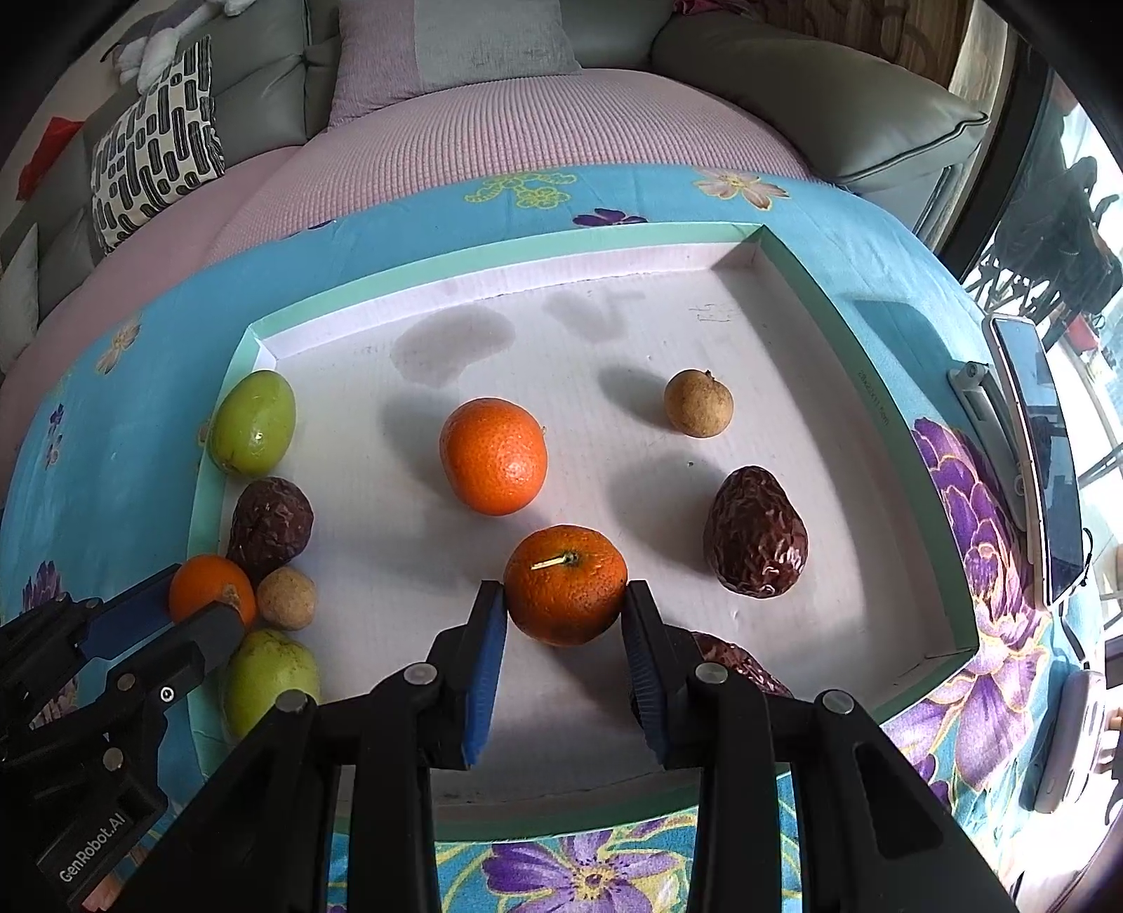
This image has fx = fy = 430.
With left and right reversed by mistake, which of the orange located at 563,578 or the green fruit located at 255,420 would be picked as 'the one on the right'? the green fruit
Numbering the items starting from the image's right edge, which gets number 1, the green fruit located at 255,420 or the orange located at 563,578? the orange
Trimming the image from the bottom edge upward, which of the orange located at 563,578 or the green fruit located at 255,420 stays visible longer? the green fruit
